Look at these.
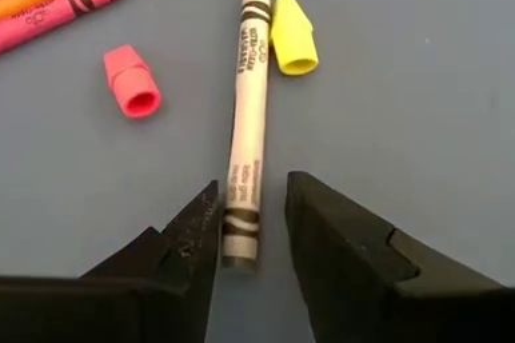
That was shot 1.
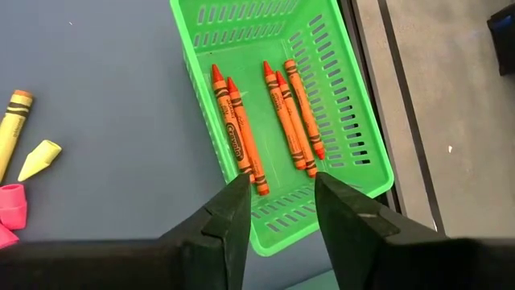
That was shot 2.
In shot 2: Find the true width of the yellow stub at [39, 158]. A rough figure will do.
1 cm
